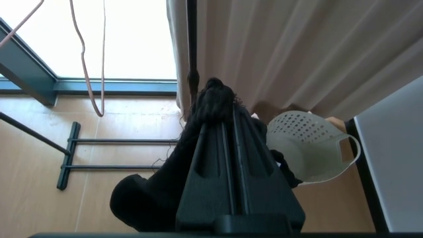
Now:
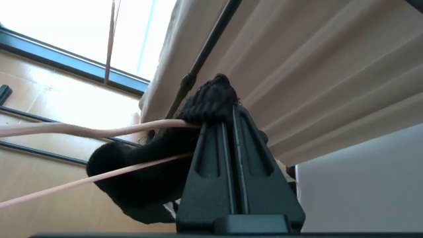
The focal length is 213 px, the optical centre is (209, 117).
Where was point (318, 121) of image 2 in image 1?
[356, 66]
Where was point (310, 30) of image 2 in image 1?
out of view
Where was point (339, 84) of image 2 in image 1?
[363, 19]
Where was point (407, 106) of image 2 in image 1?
out of view
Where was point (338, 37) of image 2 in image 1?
out of view
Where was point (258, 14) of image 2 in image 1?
out of view
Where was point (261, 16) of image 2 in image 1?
out of view
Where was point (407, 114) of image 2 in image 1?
out of view
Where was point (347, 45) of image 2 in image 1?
out of view
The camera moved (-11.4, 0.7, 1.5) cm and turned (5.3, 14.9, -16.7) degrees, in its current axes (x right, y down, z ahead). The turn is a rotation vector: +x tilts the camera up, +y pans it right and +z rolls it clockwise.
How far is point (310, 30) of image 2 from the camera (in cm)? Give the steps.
In image 1: out of view, so can't triangulate
Depth ≈ 59.9 cm
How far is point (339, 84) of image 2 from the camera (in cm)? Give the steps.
In image 1: (363, 19)
Lens distortion: small
With the camera's turn undone = (363, 19) rotated by (-5.3, -14.9, 16.7) degrees = (303, 86)
Shift in x = 303 − 339 = -36 px
Pixels from centre = 303 − 209 = 94 px
Depth = (focal length × move right − pixels from centre × move ahead) / shift = (213 × (-11.4) − 94 × 1.5) / (-36) = (-2428.2 − 141) / (-36) = -2569.2 / (-36) = 71.4 cm
